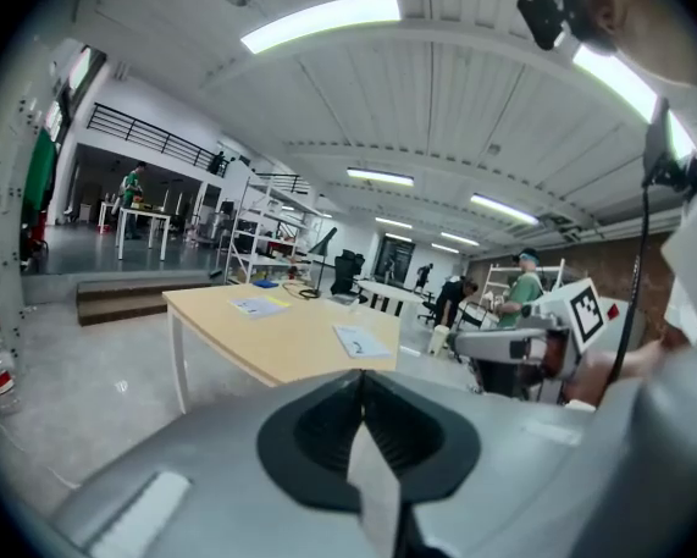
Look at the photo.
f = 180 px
Question: Where in the image can you see any table? Format: JSON
Answer: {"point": [271, 331]}

Question: What's the z-distance of the point at (447, 330) from the camera (cm)? Format: JSON
Answer: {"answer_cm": 244}

Question: closer one? the point at (247, 326) / the point at (387, 246)
Format: JSON
Answer: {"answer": "point at (247, 326)"}

